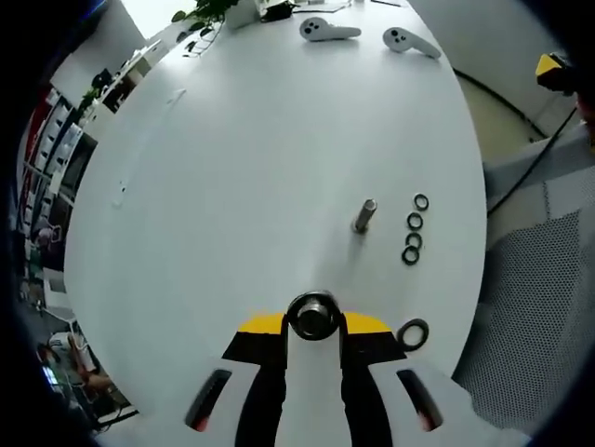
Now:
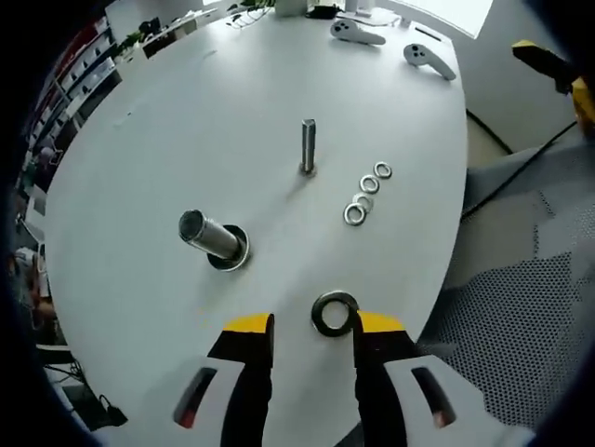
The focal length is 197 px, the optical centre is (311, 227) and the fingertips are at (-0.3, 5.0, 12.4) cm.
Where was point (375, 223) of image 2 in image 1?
[429, 256]
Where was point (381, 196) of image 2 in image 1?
[426, 229]
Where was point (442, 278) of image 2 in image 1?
[481, 276]
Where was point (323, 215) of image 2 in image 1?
[385, 262]
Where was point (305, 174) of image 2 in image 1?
[358, 232]
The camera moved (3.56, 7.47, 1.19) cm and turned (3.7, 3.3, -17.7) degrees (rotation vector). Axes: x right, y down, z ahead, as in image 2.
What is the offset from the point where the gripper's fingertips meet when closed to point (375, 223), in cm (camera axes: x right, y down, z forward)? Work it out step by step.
Same point in image 1: (429, 256)
Lens distortion: too large to triangulate
Depth by eye ≈ 16.4 cm
Right of the camera ≈ 5.5 cm
Down from the camera ≈ -0.4 cm
Offset = (right, down, depth) - fingertips = (5.5, -0.4, 16.4) - (-0.3, 5.0, 12.4) = (5.8, -5.4, 4.0) cm
Between the fingers? no
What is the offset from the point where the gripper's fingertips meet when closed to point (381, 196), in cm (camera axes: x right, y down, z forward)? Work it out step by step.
Same point in image 1: (426, 229)
Lens distortion: noticeable, but triangulation still works here
With the camera's turn undone = (426, 229) rotated by (-3.7, -3.3, 17.7) degrees = (405, 274)
Parallax in y = 274 - 196 = 78 px
Pixels from centre = 274 - 227 = 47 px
Depth = (focal length · move down - pixels from centre · move ahead) / parallax = (197 · 7.47 - 47 · 1.19) / 78 = (1471.59 - 55.93) / 78 = 1415.66 / 78 = 18.1 cm
Right of the camera ≈ 6.8 cm
Down from the camera ≈ -2.9 cm
Offset = (right, down, depth) - fingertips = (6.8, -2.9, 18.1) - (-0.3, 5.0, 12.4) = (7.1, -7.9, 5.7) cm
Between the fingers? no
